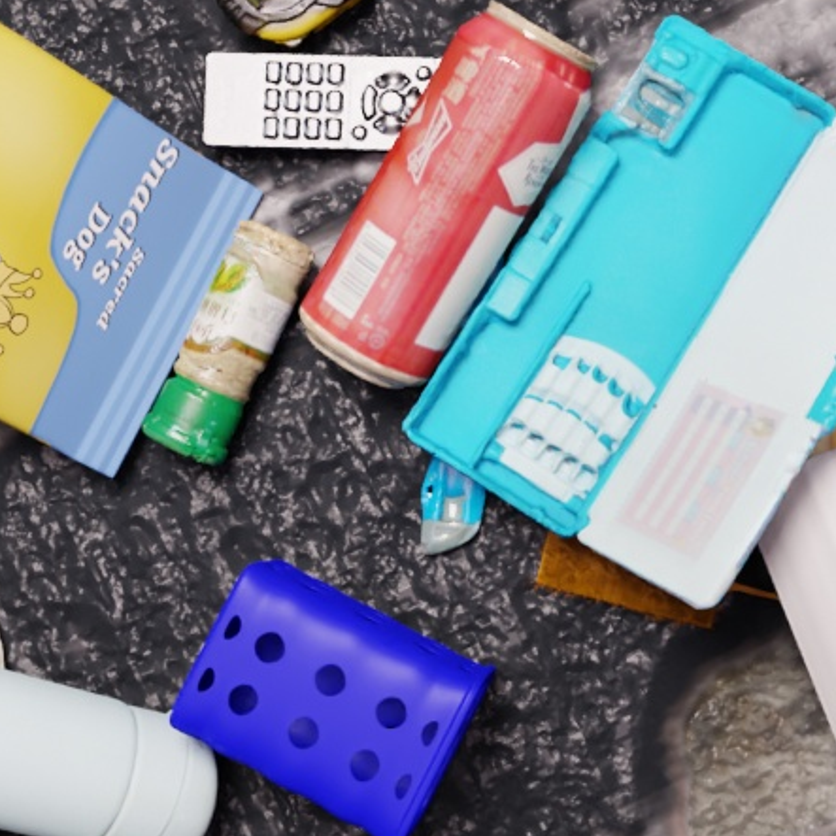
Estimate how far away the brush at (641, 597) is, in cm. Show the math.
Opposite edges: (543, 541), (775, 599)
True size across the view ≈ 10.9 cm
Size in the image = sqrt((775 - 543)^2 + (599 - 541)^2) = 239 px
Focal length ≈ 1730 px
Depth = focal length * true size / size in the image = 1730 * 10.9 / 239 = 78.9 cm
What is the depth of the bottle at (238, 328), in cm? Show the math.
Opposite edges: (280, 232), (178, 454)
True size across the view ≈ 11.3 cm
Size in the image = sqrt((280 - 178)^2 + (454 - 232)^2) = 244 px
Depth = focal length * true size / size in the image = 1730 * 11.3 / 244 = 80.1 cm
